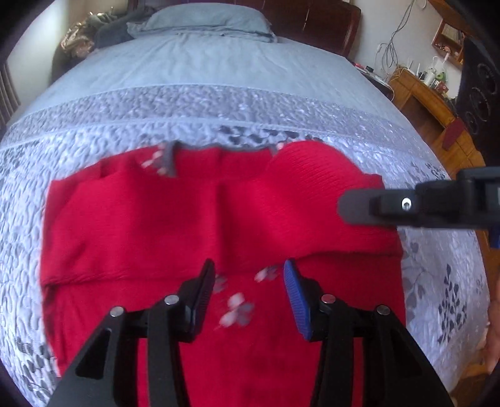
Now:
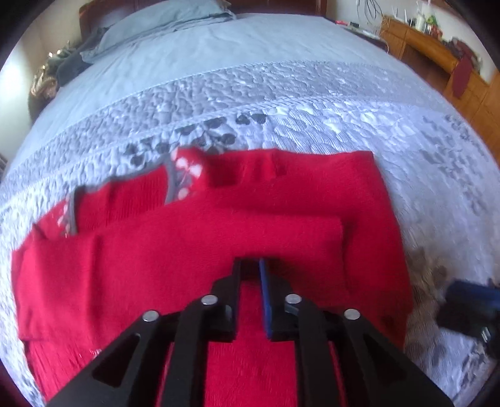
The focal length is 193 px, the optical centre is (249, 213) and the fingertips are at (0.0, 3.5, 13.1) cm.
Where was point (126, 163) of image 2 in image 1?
[223, 139]
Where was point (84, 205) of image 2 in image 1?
[184, 157]
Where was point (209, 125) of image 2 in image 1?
[288, 135]
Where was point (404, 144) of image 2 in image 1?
[396, 176]
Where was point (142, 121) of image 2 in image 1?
[228, 111]
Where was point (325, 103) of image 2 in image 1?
[354, 142]
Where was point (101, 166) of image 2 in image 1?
[195, 132]
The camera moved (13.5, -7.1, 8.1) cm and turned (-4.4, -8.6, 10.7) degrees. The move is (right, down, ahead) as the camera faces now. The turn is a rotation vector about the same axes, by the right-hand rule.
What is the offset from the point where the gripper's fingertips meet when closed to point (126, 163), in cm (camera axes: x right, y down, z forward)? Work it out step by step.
In image 1: (223, 139)
Lens distortion: too large to triangulate
Estimated depth ≈ 20.0 cm
Right of the camera ≈ -15.4 cm
Down from the camera ≈ -6.2 cm
From the fingertips = (right, down, depth) − fingertips = (-15.4, -6.2, 20.0) − (0.0, 3.5, 13.1) = (-15.4, -9.7, 6.9) cm
Between the fingers? no
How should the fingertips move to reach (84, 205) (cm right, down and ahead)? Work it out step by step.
In image 1: (184, 157)
Lens distortion: too large to triangulate
Estimated depth ≈ 16.9 cm
Right of the camera ≈ -20.0 cm
Down from the camera ≈ -0.9 cm
From the fingertips = (right, down, depth) − fingertips = (-20.0, -0.9, 16.9) − (0.0, 3.5, 13.1) = (-20.0, -4.4, 3.8) cm
Between the fingers? no
